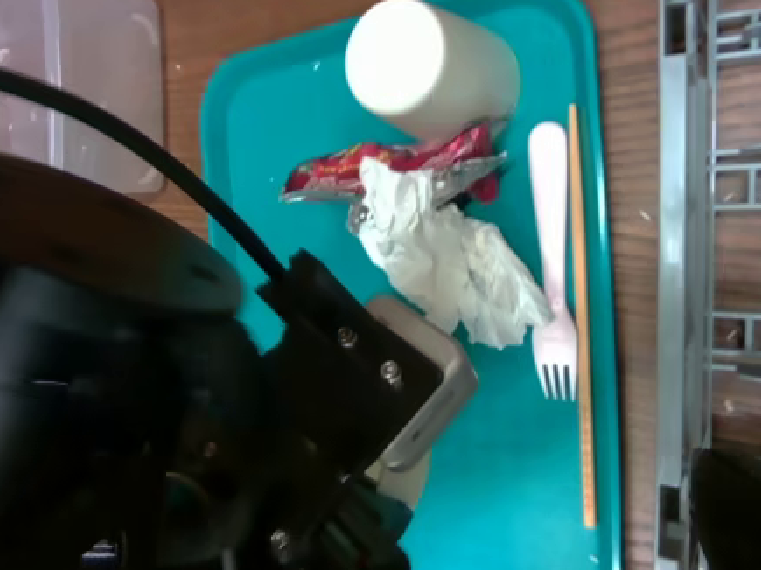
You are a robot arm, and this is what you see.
(1) how far left or right do the fingers have to go to be in line with the white napkin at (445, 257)
Answer in a sentence.
Solution: I need to move sideways to line up with the white napkin, and the move is 0.008m to the right.
(2) From the tips of the fingers, how far forward along the approach axis is the white napkin? Answer in a sentence.
Solution: Ignoring sideways offset, the white napkin is ahead of the fingertips along the gripper's pointing direction by 0.224m.
